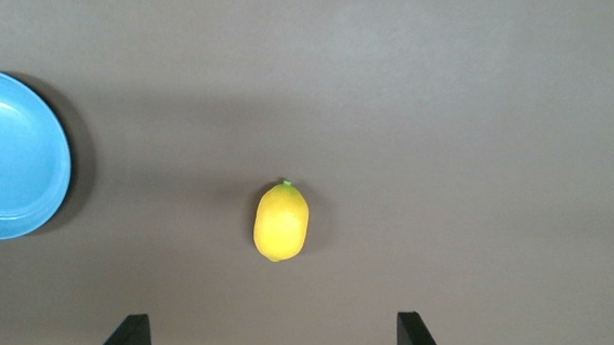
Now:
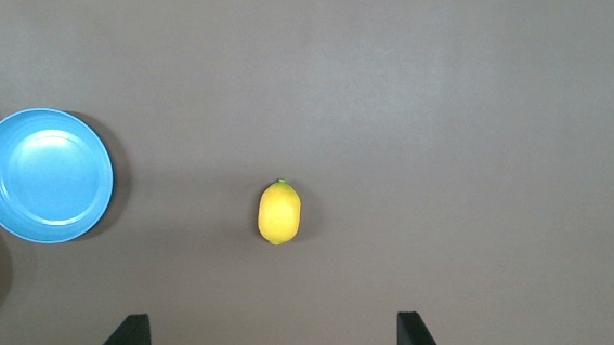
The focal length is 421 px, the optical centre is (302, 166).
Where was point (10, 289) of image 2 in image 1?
out of view
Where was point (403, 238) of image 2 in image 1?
[430, 259]
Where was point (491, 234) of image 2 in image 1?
[536, 261]
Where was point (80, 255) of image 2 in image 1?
[31, 253]
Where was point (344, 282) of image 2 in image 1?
[354, 305]
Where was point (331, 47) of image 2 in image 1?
[365, 11]
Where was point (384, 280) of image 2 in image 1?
[402, 306]
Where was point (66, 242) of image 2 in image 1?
[13, 239]
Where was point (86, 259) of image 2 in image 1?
[38, 257]
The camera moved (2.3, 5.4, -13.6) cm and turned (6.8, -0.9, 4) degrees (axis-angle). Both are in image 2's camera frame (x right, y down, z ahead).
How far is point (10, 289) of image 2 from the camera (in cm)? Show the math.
Match in image 1: out of view, so can't triangulate
Depth by eye ≈ 64.3 cm
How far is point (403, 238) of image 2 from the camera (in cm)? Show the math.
Match in image 1: (430, 259)
Lens distortion: small
Without the rotation = (430, 259) rotated by (-6.8, 0.9, -4) degrees = (450, 304)
Disparity in y = 304 − 238 = 66 px
Pixels from centre = 304 − 166 = 138 px
Depth = (focal length × move down − pixels from centre × move ahead) / disparity = (421 × 5.4 − 138 × (-13.6)) / 66 = (2273.4 − (-1876.8)) / 66 = 4150.2 / 66 = 62.9 cm
